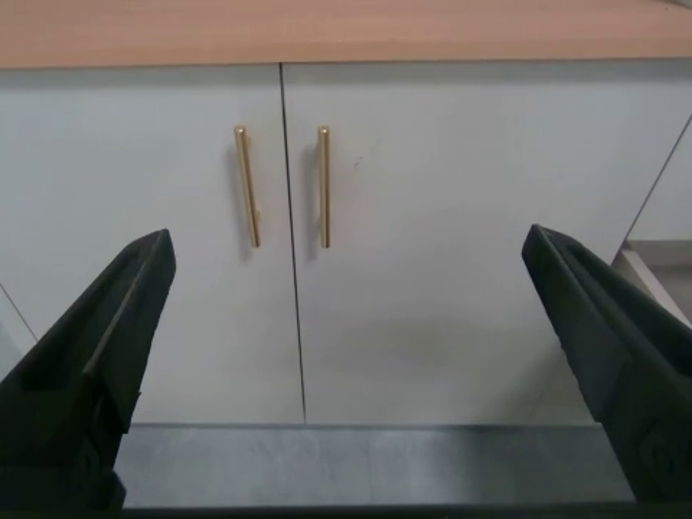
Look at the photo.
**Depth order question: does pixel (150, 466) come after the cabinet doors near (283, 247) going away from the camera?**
yes

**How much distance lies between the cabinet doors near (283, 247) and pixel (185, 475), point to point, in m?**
0.582 metres

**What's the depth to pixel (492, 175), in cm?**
50.2 centimetres

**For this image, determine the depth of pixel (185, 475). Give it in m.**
0.870 metres

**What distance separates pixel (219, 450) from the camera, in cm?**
90.9 centimetres

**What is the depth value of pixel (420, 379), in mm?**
761 millimetres

